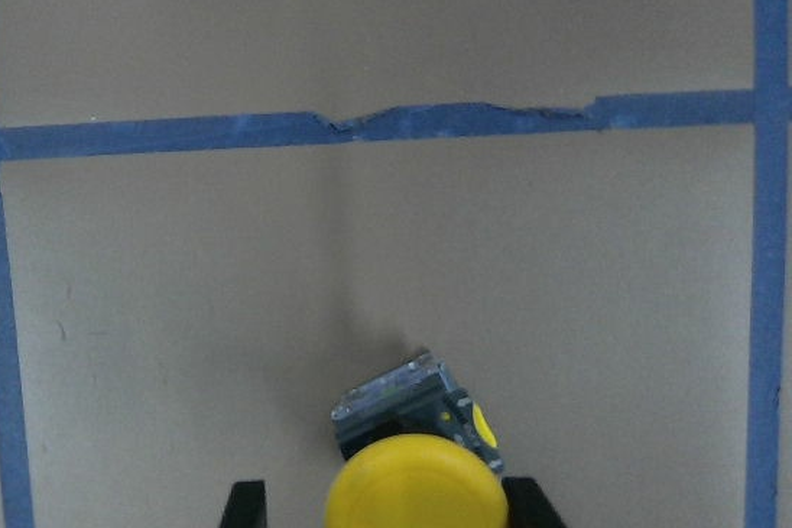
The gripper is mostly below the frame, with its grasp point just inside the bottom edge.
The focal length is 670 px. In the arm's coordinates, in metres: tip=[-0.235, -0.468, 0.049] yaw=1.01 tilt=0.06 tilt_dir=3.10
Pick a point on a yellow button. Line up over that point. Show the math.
Yellow button: at (416, 521)
Going straight down, the gripper lands at: (382, 517)
Offset right in the picture ~ 0.007 m
Offset up in the picture ~ 0.003 m
Picture right, in the arm's axes = (cos(yaw), sin(yaw)) = (cos(1.01), sin(1.01)) = (0.532, 0.847)
Picture up, in the arm's axes = (-sin(yaw), cos(yaw)) = (-0.847, 0.532)
Move = offset right * picture right + offset up * picture up = 0.007 * (0.532, 0.847) + 0.003 * (-0.847, 0.532) = (0.001, 0.008) m
Target = tip + move = (-0.235, -0.468) + (0.001, 0.008) = (-0.234, -0.460) m
Length of the move = sqrt(0.001**2 + 0.008**2) = 0.008 m
Lined up to begin with (within 0.02 m)? 0.008 < 0.02, so yes
